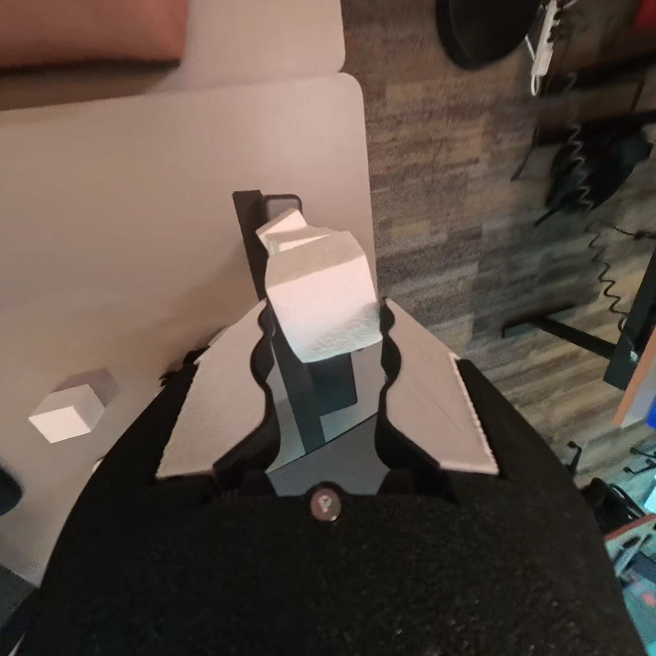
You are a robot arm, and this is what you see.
Let me know the depth of the surface at (616, 511). Report lengths in cm. Return JSON.
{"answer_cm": 222.1}
Let me know the depth of the surface at (389, 402). Report lengths in cm. Return JSON.
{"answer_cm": 7.8}
Let me know the depth of the surface at (71, 172). Report lengths in cm. Return JSON.
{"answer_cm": 30.2}
Let me know the depth of the surface at (607, 432). Report lengths in cm. Return JSON.
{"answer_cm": 276.7}
